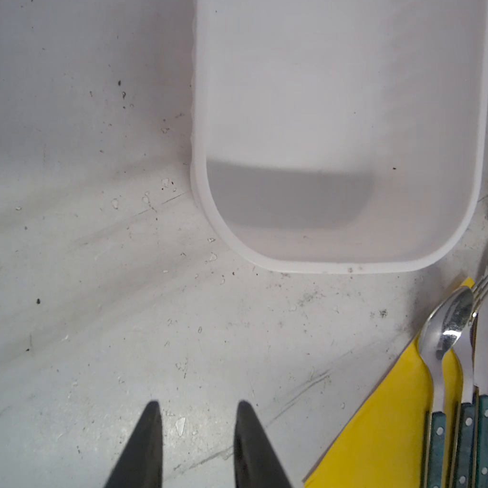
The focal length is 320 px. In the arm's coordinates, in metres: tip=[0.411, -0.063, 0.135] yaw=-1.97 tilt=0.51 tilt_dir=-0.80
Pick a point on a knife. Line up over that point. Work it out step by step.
Knife: pixel (484, 322)
Where the gripper would land: (159, 323)
Error right in the picture ≈ 0.275 m
Error up in the picture ≈ -0.015 m
Picture right, in the arm's axes = (cos(yaw), sin(yaw)) = (cos(-1.97), sin(-1.97)) = (-0.389, -0.921)
Picture up, in the arm's axes = (-sin(yaw), cos(yaw)) = (0.921, -0.389)
Move = error right * picture right + error up * picture up = 0.275 * (-0.389, -0.921) + (-0.015) * (0.921, -0.389) = (-0.121, -0.247) m
Target = tip + move = (0.411, -0.063) + (-0.121, -0.247) = (0.290, -0.310) m
Length of the move = sqrt((-0.121)^2 + (-0.247)^2) = 0.275 m
Lined up already (within 0.02 m)? 0.275 >= 0.02, so no
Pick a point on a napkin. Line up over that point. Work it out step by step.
Napkin: pixel (364, 482)
Where the gripper would land: (159, 323)
Error right in the picture ≈ 0.158 m
Error up in the picture ≈ -0.125 m
Picture right, in the arm's axes = (cos(yaw), sin(yaw)) = (cos(-1.97), sin(-1.97)) = (-0.389, -0.921)
Picture up, in the arm's axes = (-sin(yaw), cos(yaw)) = (0.921, -0.389)
Move = error right * picture right + error up * picture up = 0.158 * (-0.389, -0.921) + (-0.125) * (0.921, -0.389) = (-0.177, -0.097) m
Target = tip + move = (0.411, -0.063) + (-0.177, -0.097) = (0.234, -0.160) m
Length of the move = sqrt((-0.177)^2 + (-0.097)^2) = 0.202 m
Lined up already (within 0.02 m)? 0.202 >= 0.02, so no
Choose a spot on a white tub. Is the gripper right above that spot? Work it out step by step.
White tub: pixel (341, 48)
Where the gripper would land: (159, 323)
Error right in the picture ≈ 0.127 m
Error up in the picture ≈ 0.176 m
Picture right, in the arm's axes = (cos(yaw), sin(yaw)) = (cos(-1.97), sin(-1.97)) = (-0.389, -0.921)
Picture up, in the arm's axes = (-sin(yaw), cos(yaw)) = (0.921, -0.389)
Move = error right * picture right + error up * picture up = 0.127 * (-0.389, -0.921) + 0.176 * (0.921, -0.389) = (0.113, -0.185) m
Target = tip + move = (0.411, -0.063) + (0.113, -0.185) = (0.524, -0.248) m
Length of the move = sqrt(0.113^2 + (-0.185)^2) = 0.217 m
Lined up (within 0.02 m)? 0.217 >= 0.02, so no
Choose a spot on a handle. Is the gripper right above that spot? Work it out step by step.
Handle: pixel (484, 402)
Where the gripper would land: (159, 323)
Error right in the picture ≈ 0.269 m
Error up in the picture ≈ -0.077 m
Picture right, in the arm's axes = (cos(yaw), sin(yaw)) = (cos(-1.97), sin(-1.97)) = (-0.389, -0.921)
Picture up, in the arm's axes = (-sin(yaw), cos(yaw)) = (0.921, -0.389)
Move = error right * picture right + error up * picture up = 0.269 * (-0.389, -0.921) + (-0.077) * (0.921, -0.389) = (-0.176, -0.218) m
Target = tip + move = (0.411, -0.063) + (-0.176, -0.218) = (0.235, -0.281) m
Length of the move = sqrt((-0.176)^2 + (-0.218)^2) = 0.280 m
Lined up (within 0.02 m)? 0.280 >= 0.02, so no
